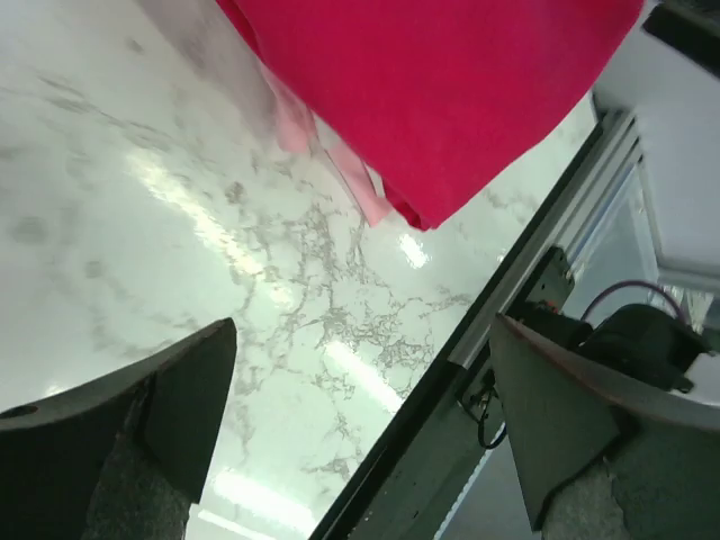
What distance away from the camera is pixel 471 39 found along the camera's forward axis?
0.233 metres

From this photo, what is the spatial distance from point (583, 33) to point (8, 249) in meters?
0.336

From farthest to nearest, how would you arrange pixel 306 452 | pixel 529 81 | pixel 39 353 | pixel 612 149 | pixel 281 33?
pixel 612 149, pixel 306 452, pixel 529 81, pixel 39 353, pixel 281 33

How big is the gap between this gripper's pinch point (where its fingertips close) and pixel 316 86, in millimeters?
117

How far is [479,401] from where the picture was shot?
1.405 ft

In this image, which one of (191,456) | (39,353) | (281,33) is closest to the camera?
(191,456)

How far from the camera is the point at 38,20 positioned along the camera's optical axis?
0.595 feet

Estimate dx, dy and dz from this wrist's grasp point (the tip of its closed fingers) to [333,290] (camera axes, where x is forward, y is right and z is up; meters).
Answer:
(0.156, -0.021, 0.006)

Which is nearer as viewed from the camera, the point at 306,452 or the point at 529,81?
the point at 529,81

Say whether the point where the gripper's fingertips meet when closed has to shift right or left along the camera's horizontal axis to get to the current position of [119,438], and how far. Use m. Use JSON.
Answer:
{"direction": "left", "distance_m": 0.043}

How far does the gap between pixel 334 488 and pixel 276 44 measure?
12.28 inches

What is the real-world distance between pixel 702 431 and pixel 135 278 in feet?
0.769

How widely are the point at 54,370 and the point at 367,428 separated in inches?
8.77

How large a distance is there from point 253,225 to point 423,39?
13.6 centimetres

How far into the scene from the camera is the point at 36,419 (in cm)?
6.8

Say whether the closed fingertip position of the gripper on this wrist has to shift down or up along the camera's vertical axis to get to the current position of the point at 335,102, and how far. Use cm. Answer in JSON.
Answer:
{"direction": "up", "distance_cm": 9.9}

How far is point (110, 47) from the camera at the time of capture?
19.8 cm

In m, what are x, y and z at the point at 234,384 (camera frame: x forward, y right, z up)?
(0.272, -0.082, -0.069)

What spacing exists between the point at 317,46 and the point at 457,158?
11.0 cm

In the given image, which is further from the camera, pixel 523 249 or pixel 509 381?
pixel 523 249

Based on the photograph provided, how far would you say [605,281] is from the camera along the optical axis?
1.860ft

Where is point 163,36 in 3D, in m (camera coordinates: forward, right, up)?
(0.210, -0.098, 0.114)

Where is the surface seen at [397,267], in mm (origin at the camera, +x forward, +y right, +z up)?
(338, 24, 4)

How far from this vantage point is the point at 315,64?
0.194 metres

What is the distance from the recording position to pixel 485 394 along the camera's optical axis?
1.421 feet

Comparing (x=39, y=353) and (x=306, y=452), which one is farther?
(x=306, y=452)

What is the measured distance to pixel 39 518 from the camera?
6.3cm
